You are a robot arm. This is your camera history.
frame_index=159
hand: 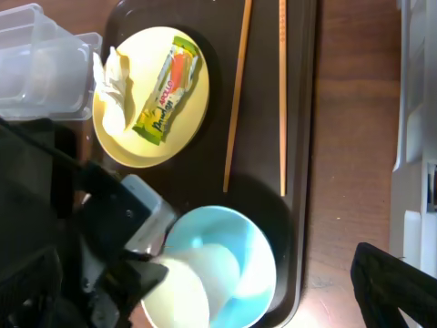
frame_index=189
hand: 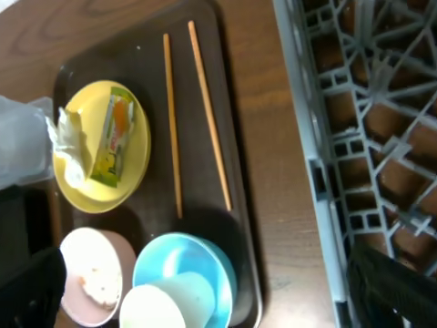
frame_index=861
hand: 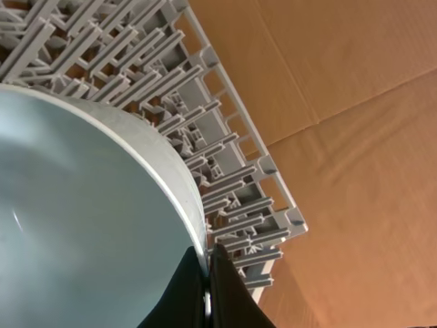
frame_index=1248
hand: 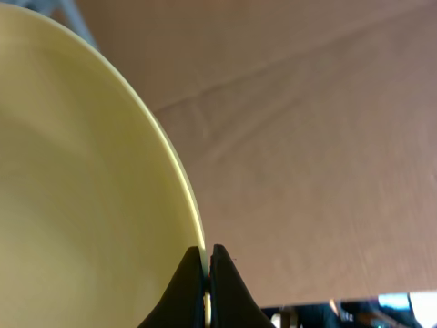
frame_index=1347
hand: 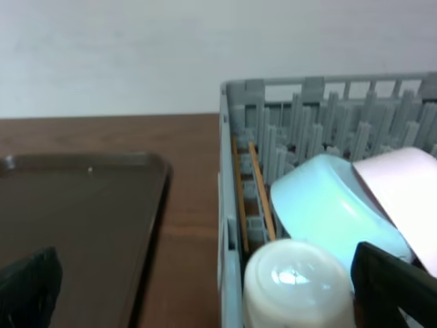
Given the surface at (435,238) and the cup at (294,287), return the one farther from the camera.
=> the surface at (435,238)
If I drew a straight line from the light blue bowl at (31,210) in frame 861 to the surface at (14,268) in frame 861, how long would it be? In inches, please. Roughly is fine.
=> 1 inch
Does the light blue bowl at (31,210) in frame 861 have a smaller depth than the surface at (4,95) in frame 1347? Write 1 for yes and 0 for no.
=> 1
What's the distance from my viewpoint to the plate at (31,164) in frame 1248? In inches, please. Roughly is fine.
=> 5 inches
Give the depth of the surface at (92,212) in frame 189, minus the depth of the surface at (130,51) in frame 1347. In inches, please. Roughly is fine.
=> -6 inches
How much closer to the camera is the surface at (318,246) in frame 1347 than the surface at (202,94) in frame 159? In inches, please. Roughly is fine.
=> 7 inches
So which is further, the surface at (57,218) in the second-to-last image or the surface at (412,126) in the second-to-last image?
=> the surface at (412,126) in the second-to-last image
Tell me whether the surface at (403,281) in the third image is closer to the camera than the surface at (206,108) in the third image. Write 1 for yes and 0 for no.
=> 0
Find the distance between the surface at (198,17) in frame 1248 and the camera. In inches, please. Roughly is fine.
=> 14 inches
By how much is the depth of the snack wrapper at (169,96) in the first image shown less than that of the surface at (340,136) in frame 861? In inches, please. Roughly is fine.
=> 5 inches
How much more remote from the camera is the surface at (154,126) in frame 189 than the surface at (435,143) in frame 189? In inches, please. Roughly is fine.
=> 5 inches
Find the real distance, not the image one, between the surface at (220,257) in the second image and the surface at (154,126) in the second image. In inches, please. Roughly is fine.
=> 7 inches
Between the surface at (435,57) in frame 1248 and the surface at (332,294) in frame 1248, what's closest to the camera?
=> the surface at (435,57) in frame 1248
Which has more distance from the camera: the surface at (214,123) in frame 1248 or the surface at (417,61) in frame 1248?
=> the surface at (214,123) in frame 1248
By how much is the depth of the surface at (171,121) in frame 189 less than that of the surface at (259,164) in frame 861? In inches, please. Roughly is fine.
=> 4 inches
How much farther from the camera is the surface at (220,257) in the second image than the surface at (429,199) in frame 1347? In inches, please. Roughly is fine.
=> 4 inches
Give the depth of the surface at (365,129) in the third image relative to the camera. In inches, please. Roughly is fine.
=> 19 inches
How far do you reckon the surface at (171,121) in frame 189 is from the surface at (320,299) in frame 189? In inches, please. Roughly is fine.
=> 10 inches
